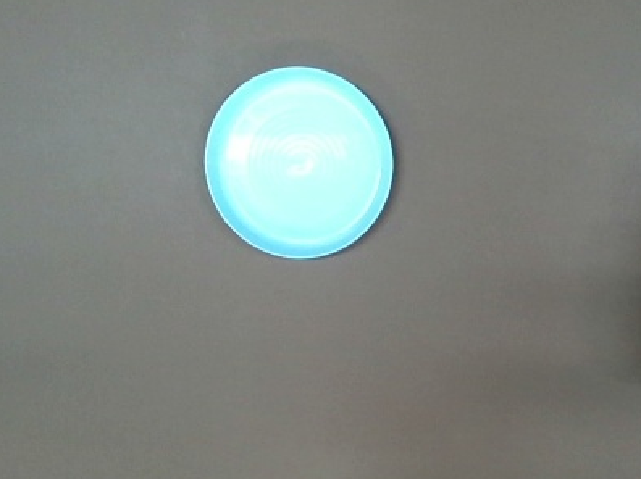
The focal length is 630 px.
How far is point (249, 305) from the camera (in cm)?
65.1
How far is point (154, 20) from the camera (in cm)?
60.8
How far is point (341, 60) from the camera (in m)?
0.61
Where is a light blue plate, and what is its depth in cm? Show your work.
Position in the image: (297, 142)
Edges: (298, 68), (298, 257)
Span in the image = 257 - 68 = 189 px
Physical span ~ 18.3 cm
Depth = focal length * physical span / span in the image = 630 * 18.3 / 189 = 61.0 cm
